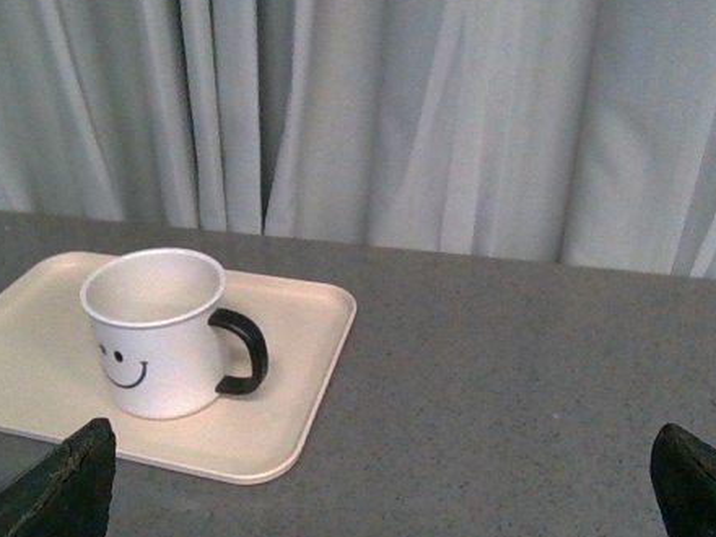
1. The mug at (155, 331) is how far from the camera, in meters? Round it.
0.38 m
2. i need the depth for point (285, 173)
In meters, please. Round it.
0.63 m
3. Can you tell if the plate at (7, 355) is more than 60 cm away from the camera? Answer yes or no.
no
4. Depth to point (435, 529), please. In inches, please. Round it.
14 in
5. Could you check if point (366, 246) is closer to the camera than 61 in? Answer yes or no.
yes
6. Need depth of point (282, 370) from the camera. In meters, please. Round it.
0.48 m
